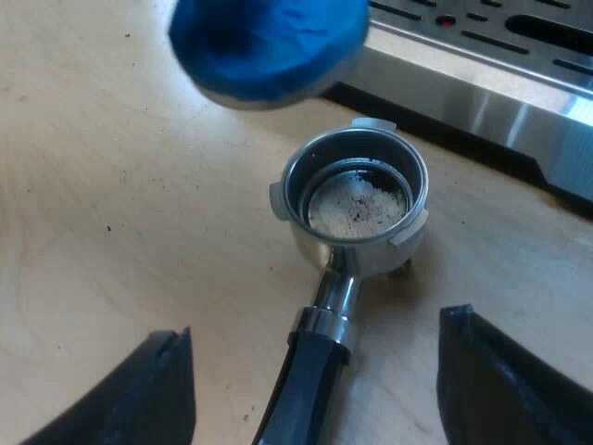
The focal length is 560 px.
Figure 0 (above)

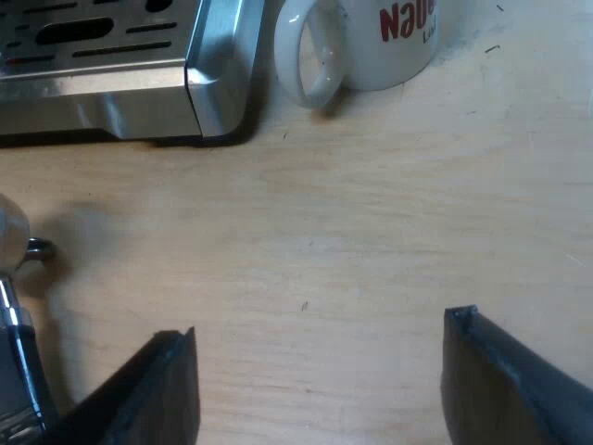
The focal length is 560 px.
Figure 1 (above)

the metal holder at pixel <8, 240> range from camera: 29.8 cm
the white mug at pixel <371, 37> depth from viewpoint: 32.7 cm
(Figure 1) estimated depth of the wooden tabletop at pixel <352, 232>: 31.9 cm
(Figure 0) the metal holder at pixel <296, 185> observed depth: 23.9 cm
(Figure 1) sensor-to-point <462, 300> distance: 28.7 cm
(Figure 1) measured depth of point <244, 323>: 30.6 cm
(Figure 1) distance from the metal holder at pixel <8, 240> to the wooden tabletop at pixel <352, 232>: 18.3 cm
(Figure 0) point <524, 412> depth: 8.1 cm
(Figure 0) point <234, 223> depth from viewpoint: 30.7 cm
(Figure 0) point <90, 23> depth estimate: 45.4 cm
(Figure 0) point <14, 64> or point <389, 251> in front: Point <389, 251>
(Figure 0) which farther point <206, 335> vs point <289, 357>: Point <206, 335>
